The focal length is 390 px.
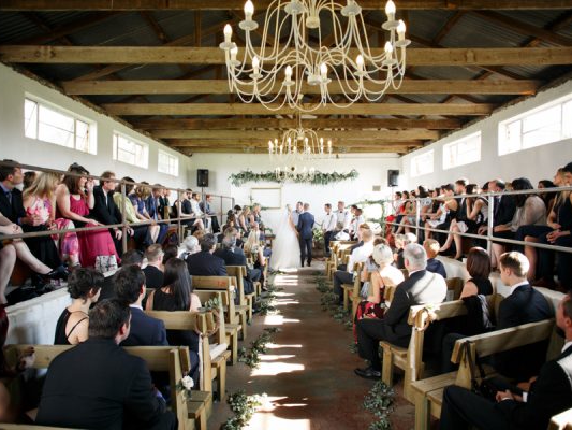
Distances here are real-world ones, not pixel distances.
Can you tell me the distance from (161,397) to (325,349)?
2561mm

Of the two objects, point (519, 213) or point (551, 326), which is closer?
point (551, 326)

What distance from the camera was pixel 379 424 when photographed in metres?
2.73

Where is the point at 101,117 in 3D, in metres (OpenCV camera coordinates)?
(-4.02, -2.12, 8.54)

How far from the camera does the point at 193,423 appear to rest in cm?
231

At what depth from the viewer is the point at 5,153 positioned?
5.59m

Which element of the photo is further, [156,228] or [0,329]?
[156,228]

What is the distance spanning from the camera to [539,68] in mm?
6459

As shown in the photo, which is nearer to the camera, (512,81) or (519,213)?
(519,213)

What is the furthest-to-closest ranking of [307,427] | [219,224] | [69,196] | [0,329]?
[219,224]
[69,196]
[307,427]
[0,329]

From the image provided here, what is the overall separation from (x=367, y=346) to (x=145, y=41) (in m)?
6.18

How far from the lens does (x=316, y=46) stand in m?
9.02

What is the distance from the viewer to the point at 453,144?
10848mm

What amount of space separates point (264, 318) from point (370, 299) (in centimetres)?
218

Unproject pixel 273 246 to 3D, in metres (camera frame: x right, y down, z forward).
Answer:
(-0.34, 0.85, 10.40)

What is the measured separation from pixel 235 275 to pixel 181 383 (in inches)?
120

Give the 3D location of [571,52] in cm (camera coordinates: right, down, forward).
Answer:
(386, -220, 522)

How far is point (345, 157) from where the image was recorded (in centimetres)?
1500

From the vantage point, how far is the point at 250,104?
8385 millimetres

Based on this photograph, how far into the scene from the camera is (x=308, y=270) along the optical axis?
9.99m

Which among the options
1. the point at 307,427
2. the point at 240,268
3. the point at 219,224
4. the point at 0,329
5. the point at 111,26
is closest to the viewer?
the point at 0,329

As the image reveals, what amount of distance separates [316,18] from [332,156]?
1158cm

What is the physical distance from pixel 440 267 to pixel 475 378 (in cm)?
203
